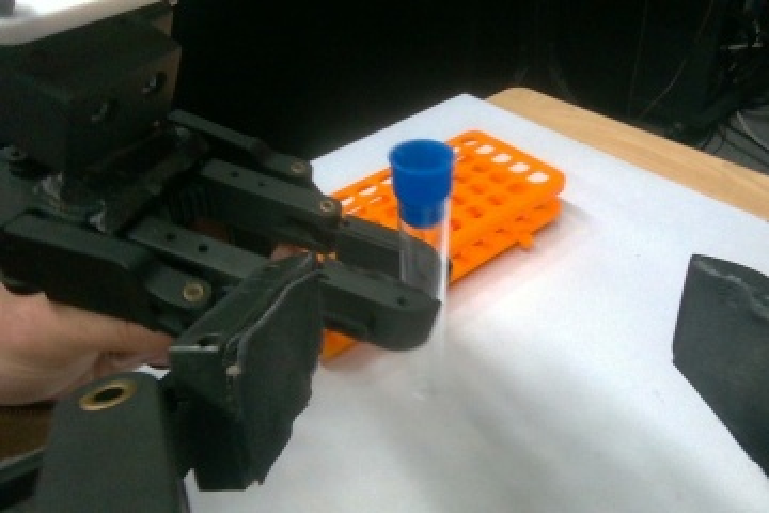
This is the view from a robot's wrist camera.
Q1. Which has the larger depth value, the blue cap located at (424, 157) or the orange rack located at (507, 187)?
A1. the orange rack

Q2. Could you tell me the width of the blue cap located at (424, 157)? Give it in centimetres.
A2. 1.4 centimetres

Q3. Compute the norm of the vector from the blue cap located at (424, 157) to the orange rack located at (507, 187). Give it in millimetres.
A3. 264 millimetres

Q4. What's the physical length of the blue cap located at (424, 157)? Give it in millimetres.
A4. 22 millimetres

